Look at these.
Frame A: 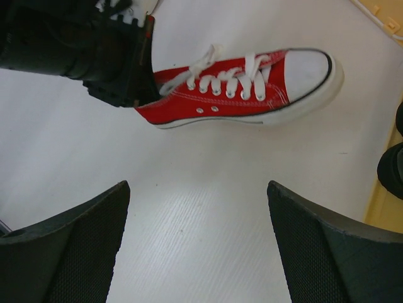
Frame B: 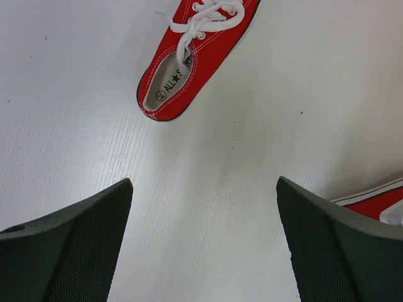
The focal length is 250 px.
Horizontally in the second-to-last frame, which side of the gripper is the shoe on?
right
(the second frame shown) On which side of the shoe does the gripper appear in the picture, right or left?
left
